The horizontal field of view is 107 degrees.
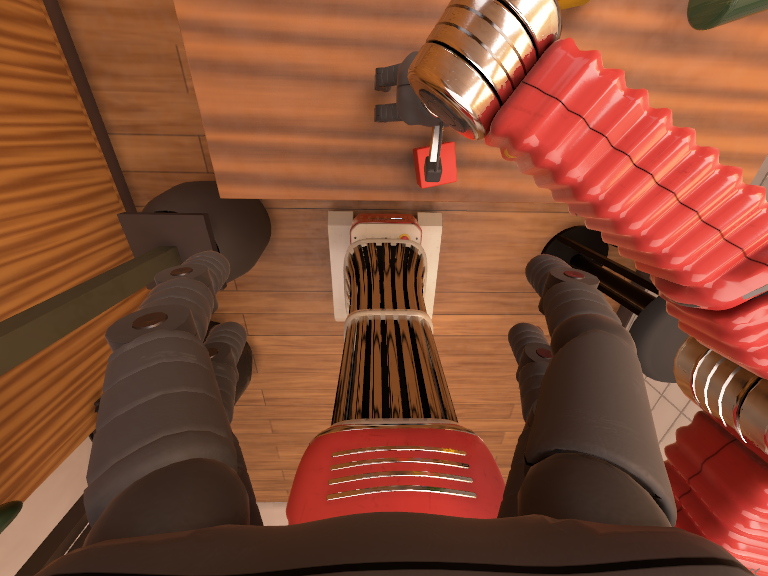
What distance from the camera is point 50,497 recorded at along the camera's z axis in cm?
166.6

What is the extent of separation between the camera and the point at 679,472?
248 millimetres

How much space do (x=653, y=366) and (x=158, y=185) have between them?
1938mm

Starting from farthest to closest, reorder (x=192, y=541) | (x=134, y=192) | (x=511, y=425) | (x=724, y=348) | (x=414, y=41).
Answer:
(x=511, y=425)
(x=134, y=192)
(x=414, y=41)
(x=724, y=348)
(x=192, y=541)

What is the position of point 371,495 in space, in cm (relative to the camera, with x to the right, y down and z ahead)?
(-1.7, 27.8, 37.9)

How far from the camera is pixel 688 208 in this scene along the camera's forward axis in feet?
0.54

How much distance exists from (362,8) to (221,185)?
323mm

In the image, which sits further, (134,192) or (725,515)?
(134,192)

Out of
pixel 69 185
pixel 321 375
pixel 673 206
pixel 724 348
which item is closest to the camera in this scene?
pixel 673 206

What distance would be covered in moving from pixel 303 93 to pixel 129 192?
4.178 ft

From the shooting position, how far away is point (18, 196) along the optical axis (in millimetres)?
832

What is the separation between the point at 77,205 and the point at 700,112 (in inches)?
65.47

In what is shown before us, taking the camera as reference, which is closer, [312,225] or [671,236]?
[671,236]

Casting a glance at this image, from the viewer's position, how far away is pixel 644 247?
0.18 meters

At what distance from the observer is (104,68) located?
1.02 metres

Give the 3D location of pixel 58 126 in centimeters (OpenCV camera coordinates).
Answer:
(-107.8, -53.5, 93.5)

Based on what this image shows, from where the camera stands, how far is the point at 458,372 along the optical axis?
1737mm

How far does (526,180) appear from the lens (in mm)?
470

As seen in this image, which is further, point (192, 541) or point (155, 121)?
point (155, 121)

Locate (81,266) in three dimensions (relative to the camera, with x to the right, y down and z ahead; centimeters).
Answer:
(-108.3, -7.7, 101.1)

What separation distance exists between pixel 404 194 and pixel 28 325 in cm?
73.0

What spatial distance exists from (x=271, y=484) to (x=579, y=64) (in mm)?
2857

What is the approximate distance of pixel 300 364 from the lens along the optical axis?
167.9cm
